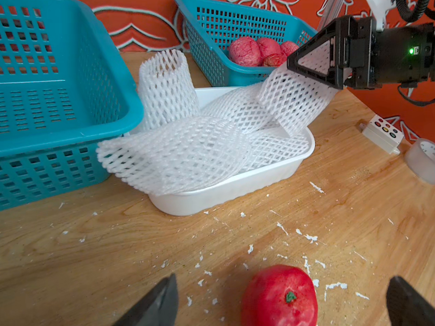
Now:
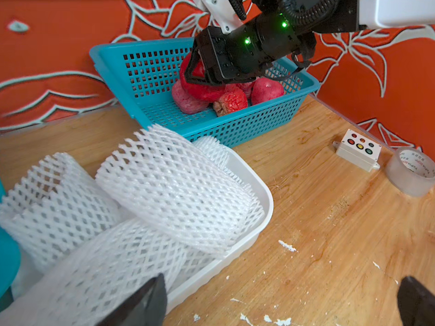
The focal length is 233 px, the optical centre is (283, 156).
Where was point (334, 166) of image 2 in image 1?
[359, 142]
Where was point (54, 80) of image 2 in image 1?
[137, 16]
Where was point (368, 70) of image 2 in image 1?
hidden
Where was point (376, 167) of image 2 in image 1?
[397, 152]
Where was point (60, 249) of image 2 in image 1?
[166, 118]
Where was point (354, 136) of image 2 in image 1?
[380, 120]
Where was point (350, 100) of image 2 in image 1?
[377, 96]
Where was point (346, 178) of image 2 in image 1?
[369, 153]
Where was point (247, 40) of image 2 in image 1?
moved
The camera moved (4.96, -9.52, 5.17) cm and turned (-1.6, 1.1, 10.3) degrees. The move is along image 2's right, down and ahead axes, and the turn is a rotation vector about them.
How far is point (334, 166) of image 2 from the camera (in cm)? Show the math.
In image 1: (359, 142)
Lens distortion: small
With the camera's turn undone = (359, 142) rotated by (1.6, -1.1, -10.3) degrees = (350, 123)
Parallax in y = 123 - 166 = -43 px
Pixels from centre = 123 - 156 = -33 px
Depth = (focal length * move down - pixels from centre * move ahead) / parallax = (233 * (-9.52) - (-33) * 5.17) / (-43) = (-2218.16 - (-170.61)) / (-43) = -2047.55 / (-43) = 47.6 cm
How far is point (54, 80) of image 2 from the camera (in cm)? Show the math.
In image 1: (137, 16)
Lens distortion: small, but non-square pixels can throw off triangulation
Depth by eye ≈ 39.6 cm
